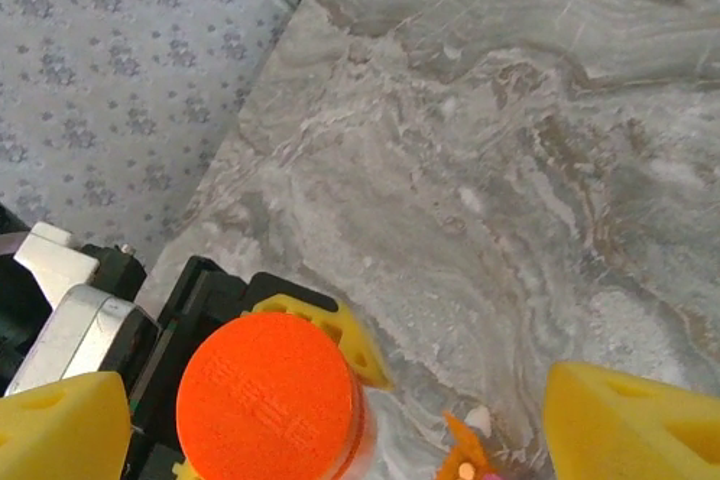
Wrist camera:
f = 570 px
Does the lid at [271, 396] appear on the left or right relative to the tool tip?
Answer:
Left
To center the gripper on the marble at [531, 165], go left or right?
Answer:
Right
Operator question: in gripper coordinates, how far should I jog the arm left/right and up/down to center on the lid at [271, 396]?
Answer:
1.7 cm to the left and 4.7 cm down
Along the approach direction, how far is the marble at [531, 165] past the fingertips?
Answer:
35.7 cm
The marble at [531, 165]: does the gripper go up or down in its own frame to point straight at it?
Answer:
Down
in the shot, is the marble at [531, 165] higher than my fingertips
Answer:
Yes
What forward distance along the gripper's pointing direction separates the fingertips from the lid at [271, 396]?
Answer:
4.5 cm
